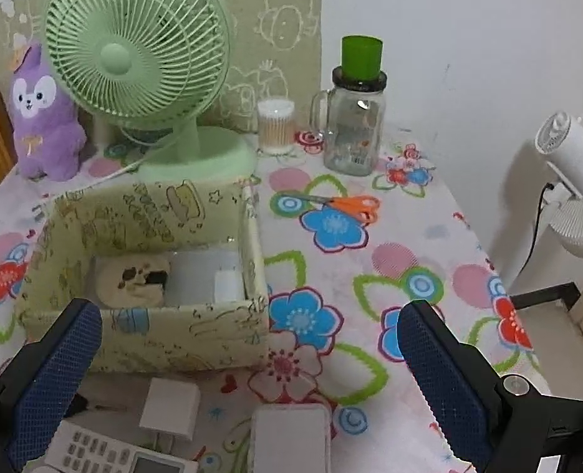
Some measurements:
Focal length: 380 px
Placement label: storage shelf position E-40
Q1. Need depth of the point seen at x=170, y=406 from the camera.
A1. 27.5cm.

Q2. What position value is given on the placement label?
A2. The position value given is E-40.

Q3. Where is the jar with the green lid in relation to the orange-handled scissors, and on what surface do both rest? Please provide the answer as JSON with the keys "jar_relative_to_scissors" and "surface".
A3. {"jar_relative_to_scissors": "behind", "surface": "table"}

Q4. Is pixel x=50, y=290 nearer the camera than the point seen at x=121, y=465, or is it the reverse?
A4. That would be the point seen at x=121, y=465.

Q5. What's the range from the camera to pixel x=292, y=408?
A5. Looks like 27.5cm.

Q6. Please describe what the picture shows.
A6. The picture shows a table with a floral covering that holds an open box, a green fan, a purple plush toy, a clear jar with a green lid, orange-handled scissors and several white objects, with dark gripper fingers visible at the edges.

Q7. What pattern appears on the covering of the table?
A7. The covering has a colorful floral pattern on a white background.

